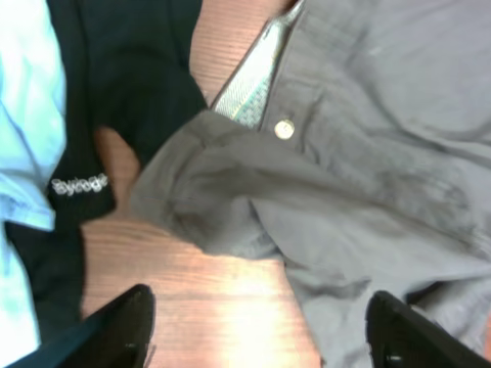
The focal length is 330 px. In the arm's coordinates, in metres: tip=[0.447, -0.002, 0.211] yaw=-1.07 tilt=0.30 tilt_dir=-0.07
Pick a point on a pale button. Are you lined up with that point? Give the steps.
Pale button: pixel (285, 126)
Where the gripper would land: (231, 204)
Error right in the picture ≈ 0.057 m
Error up in the picture ≈ 0.044 m
Picture right, in the arm's axes = (cos(yaw), sin(yaw)) = (cos(-1.07), sin(-1.07)) = (0.480, -0.877)
Picture up, in the arm's axes = (-sin(yaw), cos(yaw)) = (0.877, 0.480)
Move = error right × picture right + error up × picture up = 0.057 × (0.480, -0.877) + 0.044 × (0.877, 0.480) = (0.066, -0.029) m
New position = tip + move = (0.447, -0.002) + (0.066, -0.029) = (0.513, -0.031) m
Length of the move = √(0.066² + (-0.029)²) = 0.072 m
Lined up (within 0.02 m)? 0.072 ≥ 0.02, so no
